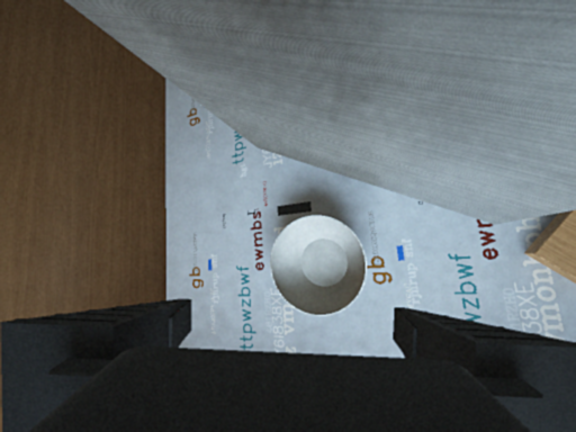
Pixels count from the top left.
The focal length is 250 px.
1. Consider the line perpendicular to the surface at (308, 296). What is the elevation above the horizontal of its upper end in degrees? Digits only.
37
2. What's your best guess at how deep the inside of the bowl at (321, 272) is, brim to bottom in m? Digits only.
0.041
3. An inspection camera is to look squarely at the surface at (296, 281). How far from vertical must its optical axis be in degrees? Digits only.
50
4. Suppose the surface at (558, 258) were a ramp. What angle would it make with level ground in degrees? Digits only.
1
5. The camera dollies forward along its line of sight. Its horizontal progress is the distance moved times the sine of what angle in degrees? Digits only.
22
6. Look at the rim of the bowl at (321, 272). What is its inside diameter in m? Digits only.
0.107
